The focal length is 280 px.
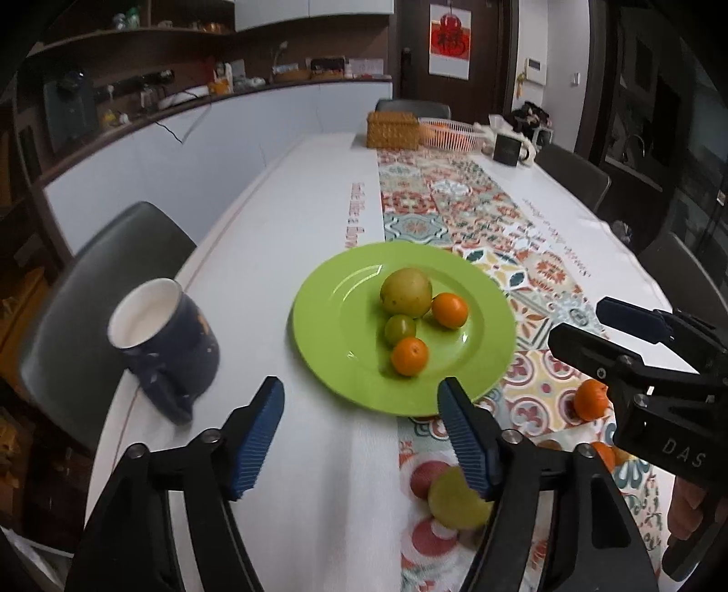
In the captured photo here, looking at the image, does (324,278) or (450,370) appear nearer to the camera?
(450,370)

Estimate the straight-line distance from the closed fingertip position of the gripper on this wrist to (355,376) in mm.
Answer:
92

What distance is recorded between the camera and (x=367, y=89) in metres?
1.374

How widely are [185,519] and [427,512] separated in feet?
0.610

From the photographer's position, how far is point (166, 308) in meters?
0.194

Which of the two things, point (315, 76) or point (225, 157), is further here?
point (315, 76)

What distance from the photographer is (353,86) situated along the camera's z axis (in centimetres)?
135.9

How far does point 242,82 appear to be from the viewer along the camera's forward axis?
1.337 meters

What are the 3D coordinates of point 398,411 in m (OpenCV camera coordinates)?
(0.027, 0.074, 0.193)

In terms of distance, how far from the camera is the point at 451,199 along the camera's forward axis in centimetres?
48.7

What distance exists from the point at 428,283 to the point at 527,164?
2.787 feet

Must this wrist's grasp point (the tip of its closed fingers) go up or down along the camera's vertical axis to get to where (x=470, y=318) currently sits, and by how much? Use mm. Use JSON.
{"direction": "up", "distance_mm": 25}

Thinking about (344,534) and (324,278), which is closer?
(344,534)

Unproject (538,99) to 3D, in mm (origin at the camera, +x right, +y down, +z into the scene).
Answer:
(1413, -1673, 1408)

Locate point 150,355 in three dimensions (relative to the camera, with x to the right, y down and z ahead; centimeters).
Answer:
(-15.3, 3.3, 16.0)

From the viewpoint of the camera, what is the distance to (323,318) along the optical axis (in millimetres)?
265

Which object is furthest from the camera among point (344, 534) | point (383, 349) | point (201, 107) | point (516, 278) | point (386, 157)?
point (201, 107)

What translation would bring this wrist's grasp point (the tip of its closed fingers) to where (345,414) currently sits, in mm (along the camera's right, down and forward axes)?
(-12, 49, 83)

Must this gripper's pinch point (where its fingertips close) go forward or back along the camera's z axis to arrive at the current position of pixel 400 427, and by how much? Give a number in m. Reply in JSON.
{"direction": "forward", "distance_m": 0.074}

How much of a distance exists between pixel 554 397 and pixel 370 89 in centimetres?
188.3

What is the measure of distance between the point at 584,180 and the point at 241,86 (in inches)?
79.38

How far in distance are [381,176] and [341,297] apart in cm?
39.8

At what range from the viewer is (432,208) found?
0.454 m

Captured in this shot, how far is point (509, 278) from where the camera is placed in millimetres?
326

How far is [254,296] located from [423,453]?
24.2cm

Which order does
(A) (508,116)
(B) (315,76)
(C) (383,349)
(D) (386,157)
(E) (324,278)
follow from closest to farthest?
(C) (383,349) < (E) (324,278) < (D) (386,157) < (B) (315,76) < (A) (508,116)

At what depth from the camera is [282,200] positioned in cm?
48.8
